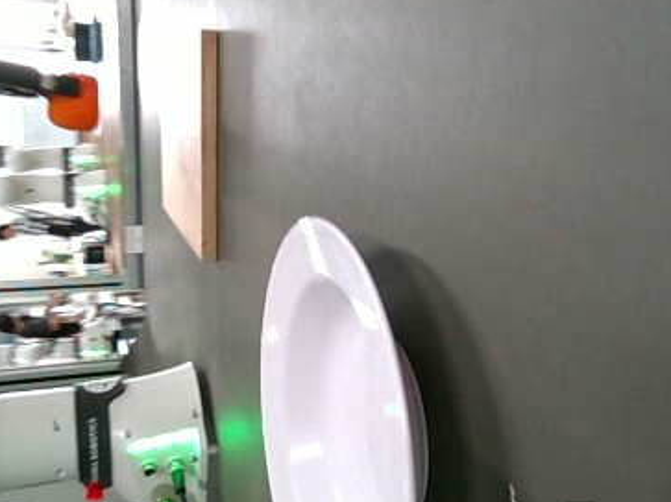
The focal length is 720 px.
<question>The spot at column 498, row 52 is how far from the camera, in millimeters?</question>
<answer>259 millimeters.</answer>
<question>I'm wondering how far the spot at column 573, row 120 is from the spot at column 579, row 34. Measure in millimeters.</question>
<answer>26 millimeters.</answer>
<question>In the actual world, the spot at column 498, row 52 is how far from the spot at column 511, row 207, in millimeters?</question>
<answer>57 millimeters.</answer>
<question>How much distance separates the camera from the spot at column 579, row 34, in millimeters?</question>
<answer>216 millimeters.</answer>
